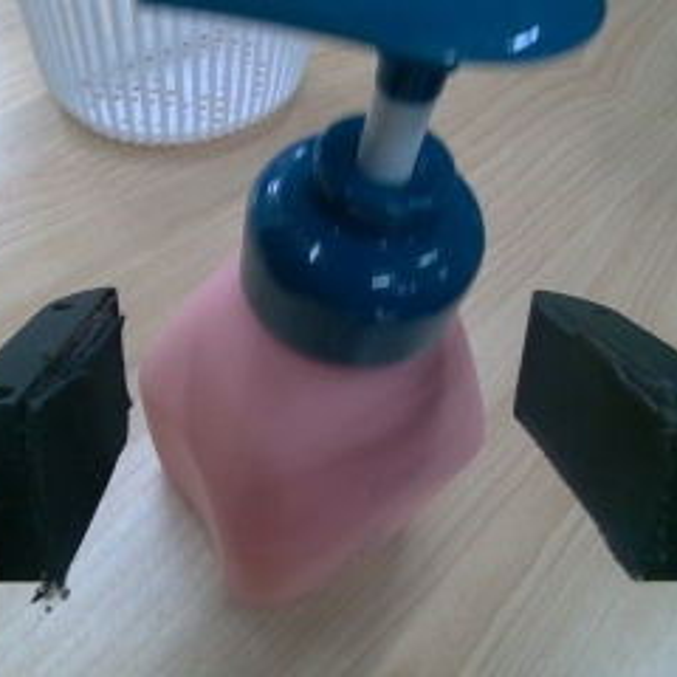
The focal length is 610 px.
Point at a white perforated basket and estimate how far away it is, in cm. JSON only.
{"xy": [167, 77], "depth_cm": 24.4}
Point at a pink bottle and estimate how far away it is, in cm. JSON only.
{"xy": [311, 387], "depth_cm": 10.2}
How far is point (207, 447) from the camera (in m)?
0.119
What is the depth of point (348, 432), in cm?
10.6
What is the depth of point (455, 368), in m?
0.115
